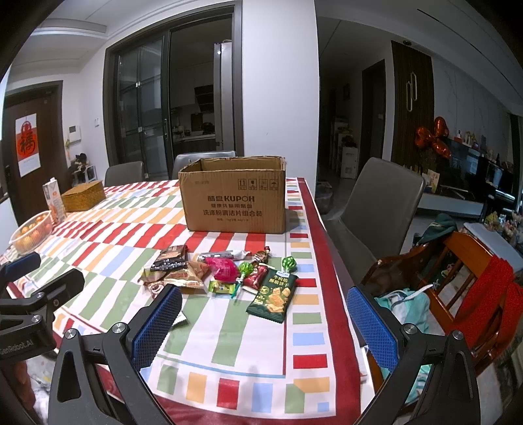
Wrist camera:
> Held at the same distance in front of a wrist camera, which would block less of the view, the dark green cracker packet near (x=271, y=301) or the cardboard box near (x=238, y=195)?
A: the dark green cracker packet
B: the cardboard box
A
> Could the robot's hand less easily wrap fully around the dark green cracker packet near (x=271, y=301) than around the cardboard box near (x=238, y=195)?
A: yes
B: no
B
